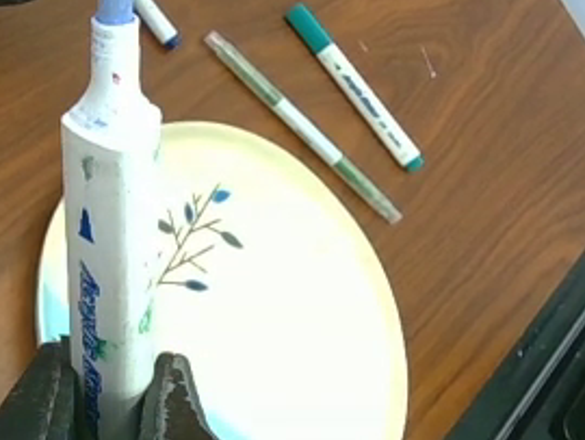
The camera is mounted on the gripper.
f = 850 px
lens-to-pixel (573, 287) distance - 618 millimeters.
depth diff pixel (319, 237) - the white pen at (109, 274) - 345 millimeters.
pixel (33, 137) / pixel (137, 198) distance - 284 millimeters.
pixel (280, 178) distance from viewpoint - 450 millimeters.
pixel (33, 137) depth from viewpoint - 369 millimeters.
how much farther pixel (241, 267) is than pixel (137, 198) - 308 millimeters.
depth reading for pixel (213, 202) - 416 millimeters.
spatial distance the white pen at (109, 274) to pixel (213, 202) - 306 millimeters.
